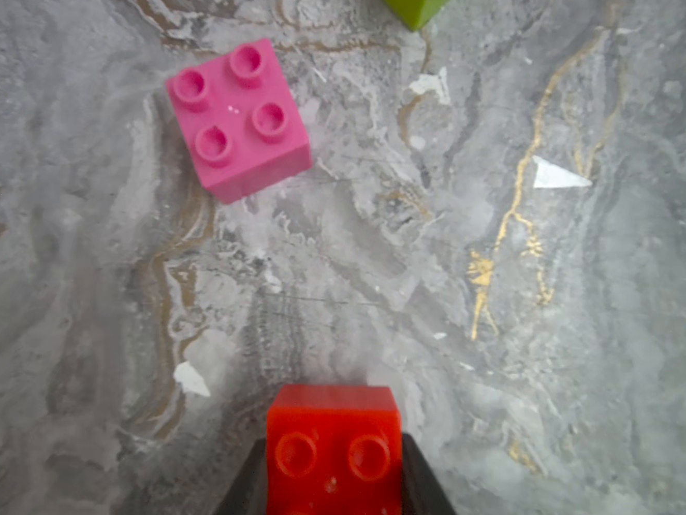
Tell me the distance from the viewpoint to the spot at <279, 360>. (in centimeters) -> approx. 10.9 cm
Find the distance between the spot at <180, 152> and the spot at <436, 331>. (in centimeters) -> approx. 10.0 cm
How much distance separates the camera from the spot at <650, 297>? (in centimeters) -> approx. 11.2 cm
Please compute the straight-line distance between the spot at <104, 3> and the spot at <650, 297>. (in centimeters) -> approx. 20.3 cm
What's the distance from my viewpoint to the spot at <104, 3>? (in centimeters) -> approx. 11.8 cm
distance from the spot at <553, 304> to the spot at <279, 360>? (in centimeters) -> approx. 8.8 cm
How far is the spot at <553, 304> from where the picture was taken? (in centimeters) -> approx. 11.2 cm
